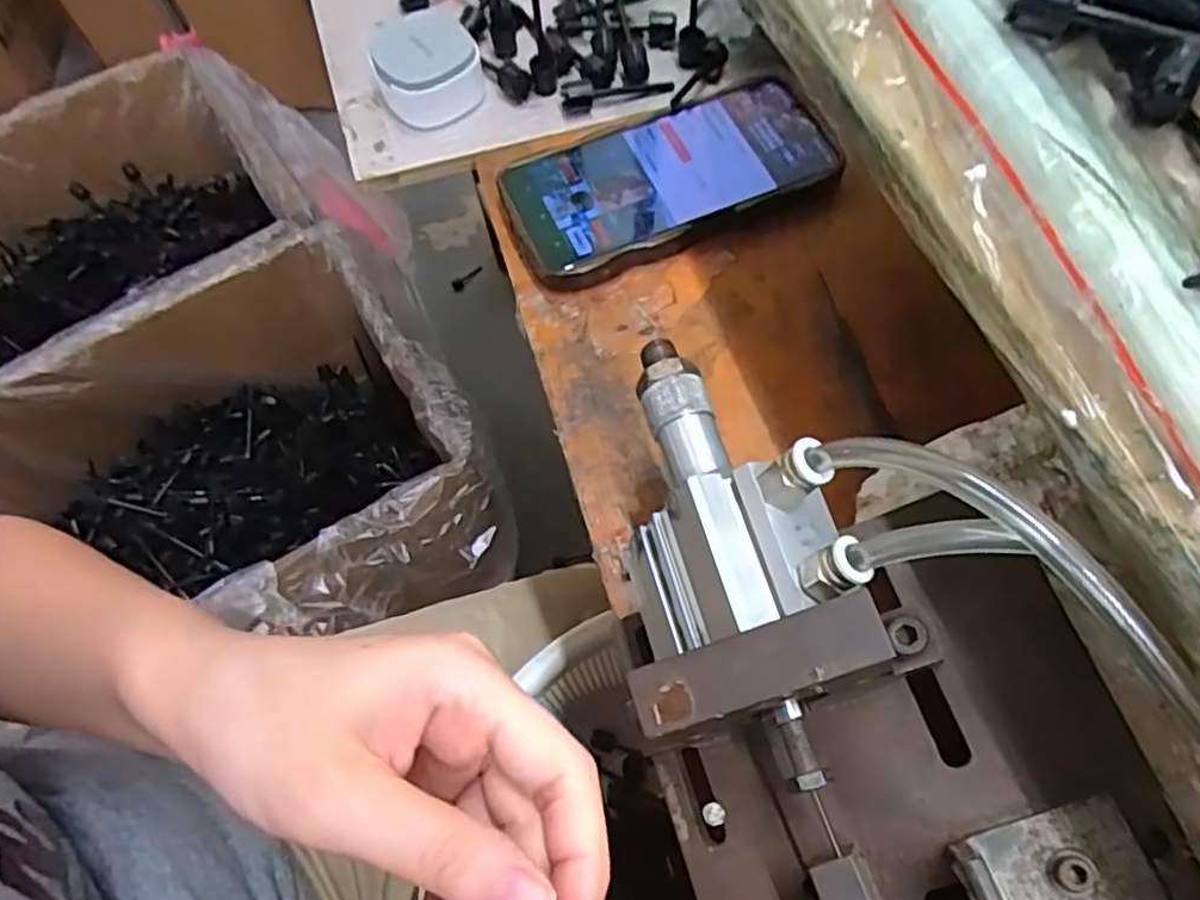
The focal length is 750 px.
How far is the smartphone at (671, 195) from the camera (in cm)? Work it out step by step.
Edge pixels: (514, 238), (823, 127)
True size across the line of sight ≈ 16.7 cm
Size in the image = √((823 − 514)² + (238 − 127)²) = 328 px
Distance = focal length × true size ÷ size in the image = 750 × 16.7 ÷ 328 = 38.2 cm
